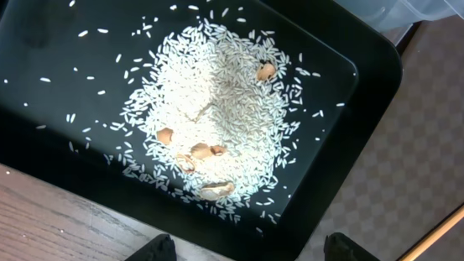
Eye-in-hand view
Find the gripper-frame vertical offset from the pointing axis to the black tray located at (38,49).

You'd move 5.3 centimetres up.

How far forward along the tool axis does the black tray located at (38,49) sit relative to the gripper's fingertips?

Roughly 12.9 centimetres.

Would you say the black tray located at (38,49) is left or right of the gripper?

Left, as far as I can tell.

